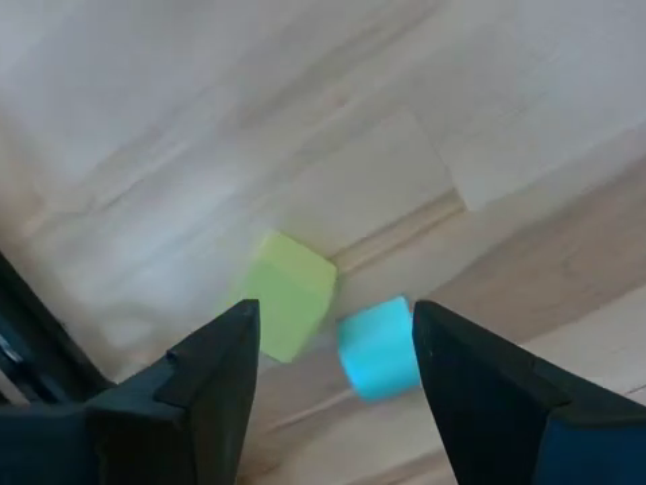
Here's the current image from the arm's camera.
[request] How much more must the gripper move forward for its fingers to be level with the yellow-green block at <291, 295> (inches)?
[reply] 1.1 in
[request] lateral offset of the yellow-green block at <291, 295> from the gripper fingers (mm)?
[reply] Left 14 mm
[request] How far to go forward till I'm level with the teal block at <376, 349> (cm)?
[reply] 4.0 cm
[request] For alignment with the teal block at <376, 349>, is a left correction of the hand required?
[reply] Nope
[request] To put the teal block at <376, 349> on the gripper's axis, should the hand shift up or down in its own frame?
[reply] Down
